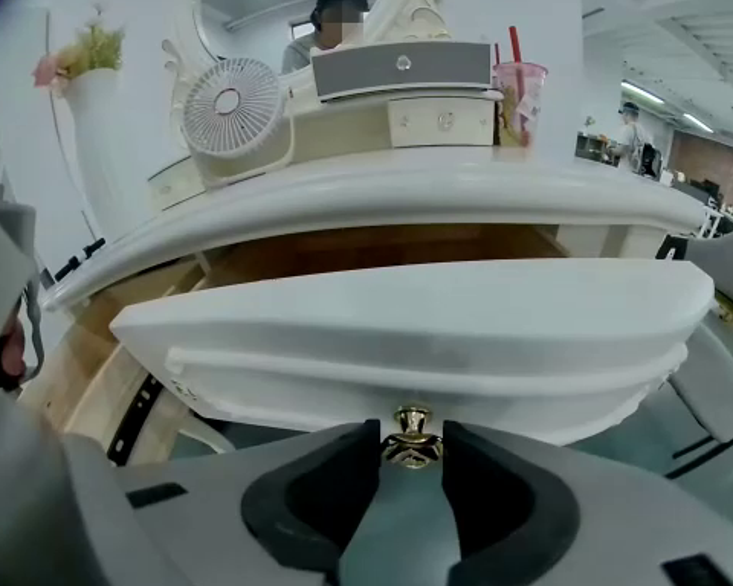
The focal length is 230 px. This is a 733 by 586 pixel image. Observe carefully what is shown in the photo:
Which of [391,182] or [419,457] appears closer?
[419,457]

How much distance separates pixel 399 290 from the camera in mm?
97

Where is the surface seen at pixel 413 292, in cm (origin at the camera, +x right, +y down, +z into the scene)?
(1.9, 0.0, 9.5)

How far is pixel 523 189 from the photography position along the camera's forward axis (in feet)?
0.321

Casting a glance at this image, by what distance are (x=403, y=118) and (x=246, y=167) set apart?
0.814ft

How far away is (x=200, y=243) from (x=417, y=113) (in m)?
0.347

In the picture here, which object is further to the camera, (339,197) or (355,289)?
(339,197)

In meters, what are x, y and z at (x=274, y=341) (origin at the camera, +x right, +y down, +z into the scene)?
(-0.047, 0.023, 0.114)

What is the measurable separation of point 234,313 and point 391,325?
0.084 meters

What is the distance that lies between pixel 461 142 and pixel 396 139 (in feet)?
0.353

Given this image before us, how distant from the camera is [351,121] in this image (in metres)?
0.346

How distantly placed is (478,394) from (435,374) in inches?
0.88

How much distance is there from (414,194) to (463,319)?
0.069m

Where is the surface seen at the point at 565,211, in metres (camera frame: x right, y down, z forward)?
(0.110, -0.050, 0.098)

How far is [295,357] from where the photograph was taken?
0.369 feet

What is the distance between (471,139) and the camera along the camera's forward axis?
0.319m

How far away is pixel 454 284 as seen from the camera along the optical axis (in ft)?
0.299

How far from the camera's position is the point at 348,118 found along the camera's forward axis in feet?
1.120

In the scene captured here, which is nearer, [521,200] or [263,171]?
[521,200]

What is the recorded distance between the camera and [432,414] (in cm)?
10.0

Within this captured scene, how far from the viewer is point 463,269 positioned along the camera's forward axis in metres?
0.091
